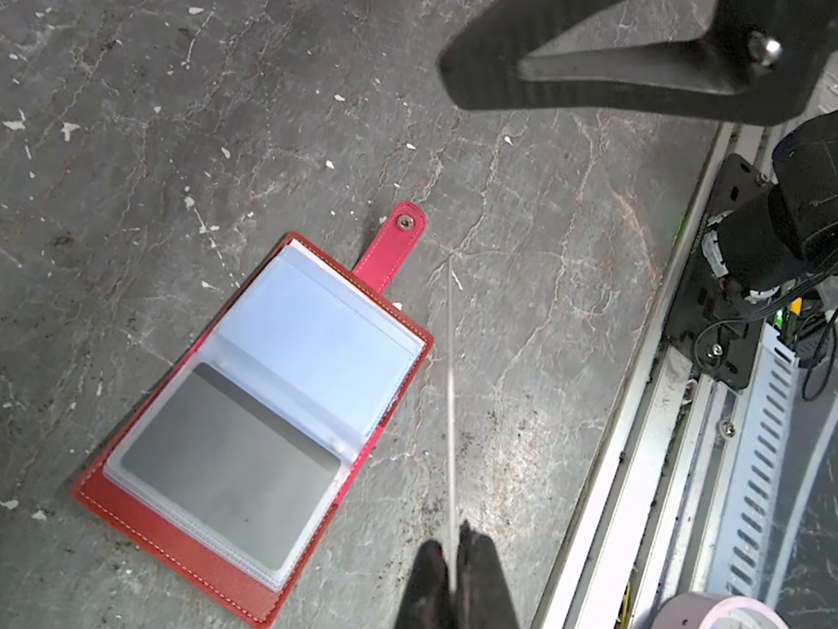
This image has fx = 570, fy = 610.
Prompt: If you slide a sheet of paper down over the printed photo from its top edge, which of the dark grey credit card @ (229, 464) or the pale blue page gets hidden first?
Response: The pale blue page.

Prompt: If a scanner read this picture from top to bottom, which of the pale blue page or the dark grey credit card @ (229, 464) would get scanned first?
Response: The pale blue page.

